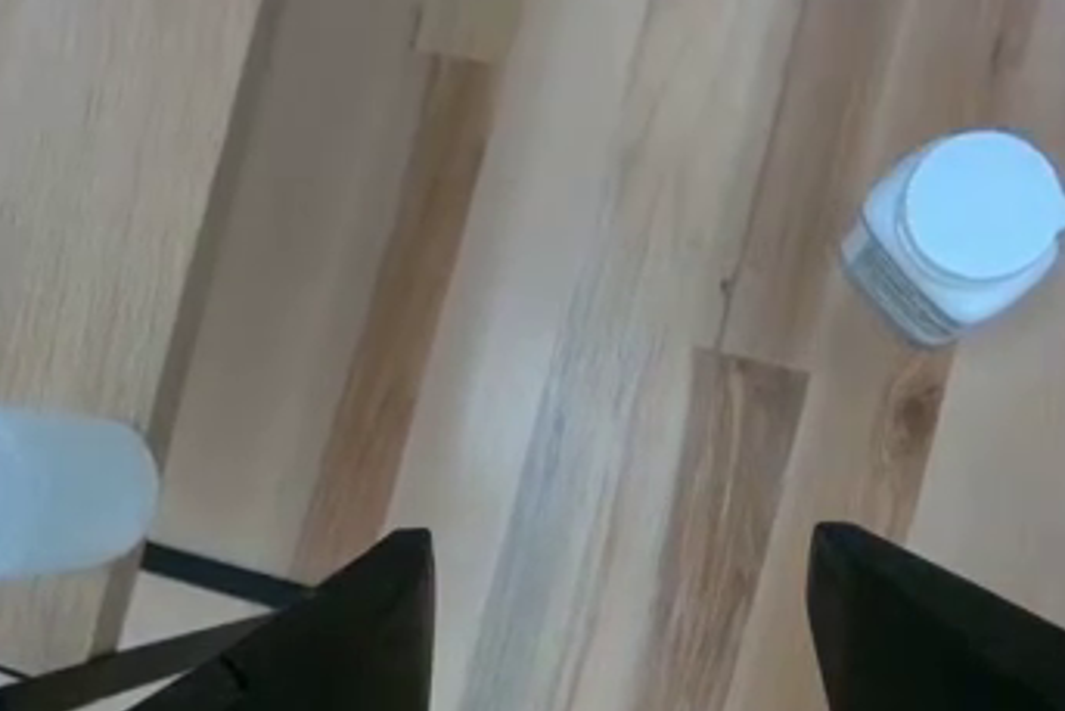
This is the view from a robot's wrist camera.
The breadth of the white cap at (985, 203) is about 0.041 meters.
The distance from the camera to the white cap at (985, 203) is 0.261 meters.
